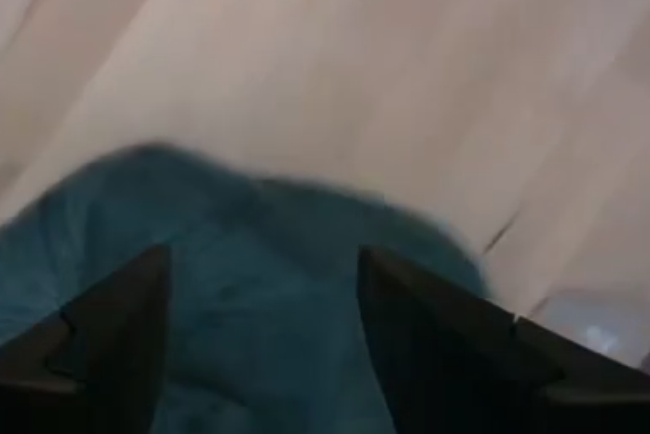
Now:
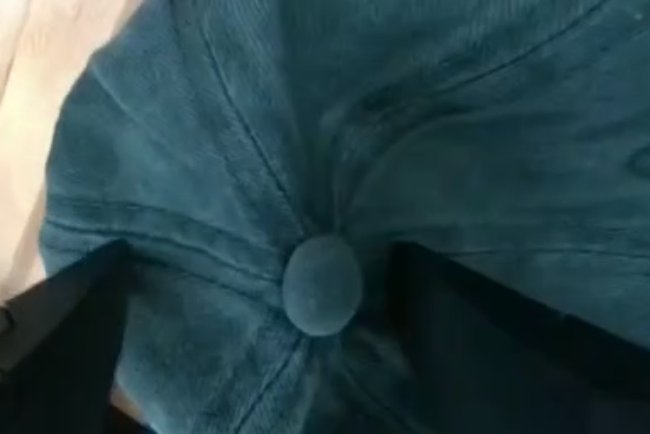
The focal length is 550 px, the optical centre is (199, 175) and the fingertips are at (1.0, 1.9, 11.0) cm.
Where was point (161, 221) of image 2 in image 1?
[9, 311]
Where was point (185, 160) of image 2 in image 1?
[32, 282]
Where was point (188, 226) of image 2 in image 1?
[24, 312]
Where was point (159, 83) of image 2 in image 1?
[26, 249]
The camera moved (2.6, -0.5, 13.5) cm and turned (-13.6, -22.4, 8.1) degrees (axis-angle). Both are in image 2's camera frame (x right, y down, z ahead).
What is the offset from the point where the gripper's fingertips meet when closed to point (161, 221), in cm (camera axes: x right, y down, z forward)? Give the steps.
Same point in image 1: (9, 311)
Lens distortion: small
Corrected for the turn = (9, 311) rotated by (13.6, 22.4, -8.1) degrees = (244, 182)
Disparity in x = 244 - 161 = 83 px
Pixels from centre = 244 - 199 = 45 px
Depth = (focal length * move right - pixels from centre * move ahead) / disparity = (550 * 2.6 - 45 * 13.5) / 83 = (1430 - 607.5) / 83 = 822.5 / 83 = 9.9 cm
Right of the camera = (x - centre x) * depth / focal length = (161 - 199) * 9.9 / 550 = -0.7 cm
Down from the camera = (y - centre y) * depth / focal length = (221 - 175) * 9.9 / 550 = 0.8 cm
From the fingertips = (right, down, depth) - fingertips = (-0.7, 0.8, 9.9) - (1.0, 1.9, 11.0) = (-1.7, -1.1, -1.1) cm
Between the fingers? maybe
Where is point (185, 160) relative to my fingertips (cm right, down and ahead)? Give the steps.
Same point in image 1: (32, 282)
Lens distortion: too large to triangulate
Depth: about 9.2 cm
Right of the camera = (x - centre x) * depth / focal length = (185 - 199) * 9.2 / 550 = -0.2 cm
Down from the camera = (y - centre y) * depth / focal length = (160 - 175) * 9.2 / 550 = -0.3 cm
From the fingertips = (right, down, depth) - fingertips = (-0.2, -0.3, 9.2) - (1.0, 1.9, 11.0) = (-1.2, -2.2, -1.8) cm
Between the fingers? no
